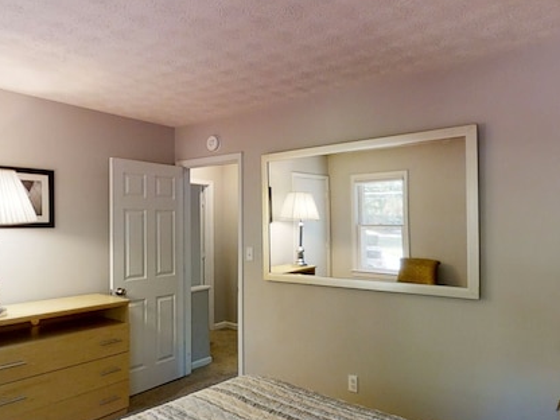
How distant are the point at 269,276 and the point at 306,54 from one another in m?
1.72

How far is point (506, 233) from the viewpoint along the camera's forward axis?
2.56m

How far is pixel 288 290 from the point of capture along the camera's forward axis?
3.37m

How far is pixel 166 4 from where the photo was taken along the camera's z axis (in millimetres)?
1813

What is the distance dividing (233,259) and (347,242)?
10.3ft

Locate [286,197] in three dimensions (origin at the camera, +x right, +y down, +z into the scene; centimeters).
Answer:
(3, -10, 342)

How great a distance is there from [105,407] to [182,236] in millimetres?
1631

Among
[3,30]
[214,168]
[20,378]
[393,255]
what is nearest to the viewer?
[3,30]

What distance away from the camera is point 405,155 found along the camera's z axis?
2.88 meters

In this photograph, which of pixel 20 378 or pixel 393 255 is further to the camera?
pixel 393 255

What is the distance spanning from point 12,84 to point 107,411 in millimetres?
2318

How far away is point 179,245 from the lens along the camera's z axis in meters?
3.97

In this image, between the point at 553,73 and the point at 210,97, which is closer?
the point at 553,73

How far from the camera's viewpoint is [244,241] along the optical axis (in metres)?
3.63

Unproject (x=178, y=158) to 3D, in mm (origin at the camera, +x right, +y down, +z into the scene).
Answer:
(-985, -496, 4087)

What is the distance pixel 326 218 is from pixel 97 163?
74.0 inches

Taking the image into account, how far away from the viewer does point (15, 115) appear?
9.40 feet

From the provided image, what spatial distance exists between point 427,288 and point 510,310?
1.44ft

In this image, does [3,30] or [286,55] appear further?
[286,55]

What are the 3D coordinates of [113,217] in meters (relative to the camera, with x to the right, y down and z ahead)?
(-1.34, 0.06, 3.35)

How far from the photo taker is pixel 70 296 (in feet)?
10.3

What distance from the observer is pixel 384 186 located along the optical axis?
117 inches

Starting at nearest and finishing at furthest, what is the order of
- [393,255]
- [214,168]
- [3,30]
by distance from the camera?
1. [3,30]
2. [393,255]
3. [214,168]
